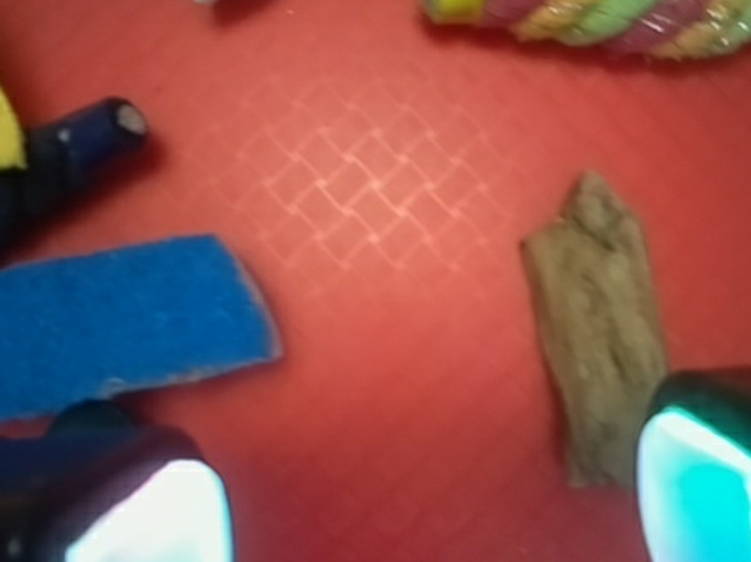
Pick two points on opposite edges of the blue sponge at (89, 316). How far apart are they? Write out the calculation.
True size ≈ 2.7 cm
Edges: (77, 257), (105, 395)
Size in the image = sqrt((105 - 77)^2 + (395 - 257)^2) = 141 px
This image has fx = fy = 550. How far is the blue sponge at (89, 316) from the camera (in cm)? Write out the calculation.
Depth = focal length * true size / size in the image = 550 * 2.7 / 141 = 10.5 cm
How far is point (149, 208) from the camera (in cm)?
11.8
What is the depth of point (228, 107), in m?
0.121
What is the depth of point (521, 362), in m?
0.121
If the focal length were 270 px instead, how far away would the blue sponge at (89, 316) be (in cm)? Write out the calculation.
Depth = focal length * true size / size in the image = 270 * 2.7 / 141 = 5.2 cm
